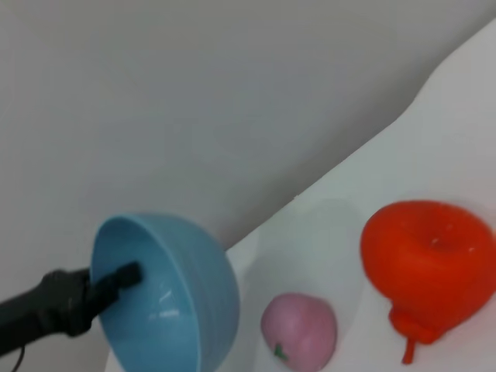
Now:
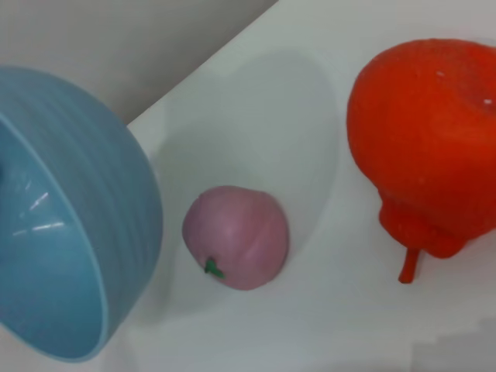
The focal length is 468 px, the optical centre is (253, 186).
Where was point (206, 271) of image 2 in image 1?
[275, 355]
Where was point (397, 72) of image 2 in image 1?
[381, 222]
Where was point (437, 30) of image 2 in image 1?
[430, 192]
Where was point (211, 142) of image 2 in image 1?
[286, 263]
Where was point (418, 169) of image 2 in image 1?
[393, 280]
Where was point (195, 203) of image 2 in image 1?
[269, 304]
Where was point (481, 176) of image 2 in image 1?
[428, 285]
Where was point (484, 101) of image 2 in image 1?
[432, 240]
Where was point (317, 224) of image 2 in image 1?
[355, 324]
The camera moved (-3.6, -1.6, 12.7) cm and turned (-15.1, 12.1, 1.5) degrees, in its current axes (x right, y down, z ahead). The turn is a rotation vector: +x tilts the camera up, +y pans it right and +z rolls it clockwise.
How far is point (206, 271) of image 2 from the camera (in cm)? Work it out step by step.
In image 1: (275, 355)
Lens distortion: small
With the camera's turn undone = (275, 355) rotated by (15.1, -12.1, -1.5) degrees = (179, 226)
Disparity in y = 226 - 271 = -45 px
Pixels from centre = 226 - 186 = 40 px
Depth = (focal length × move down - pixels from centre × move ahead) / disparity = (468 × (-1.6) - 40 × 12.7) / (-45) = (-748.8 - 508) / (-45) = -1256.8 / (-45) = 27.9 cm
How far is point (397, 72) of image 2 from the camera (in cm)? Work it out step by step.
In image 1: (381, 222)
Lens distortion: small
With the camera's turn undone = (381, 222) rotated by (15.1, -12.1, -1.5) degrees = (279, 96)
Disparity in x = 279 - 397 = -118 px
Pixels from centre = 279 - 253 = 26 px
Depth = (focal length × move right - pixels from centre × move ahead) / disparity = (468 × (-3.6) - 26 × 12.7) / (-118) = (-1684.8 - 330.2) / (-118) = -2015 / (-118) = 17.1 cm
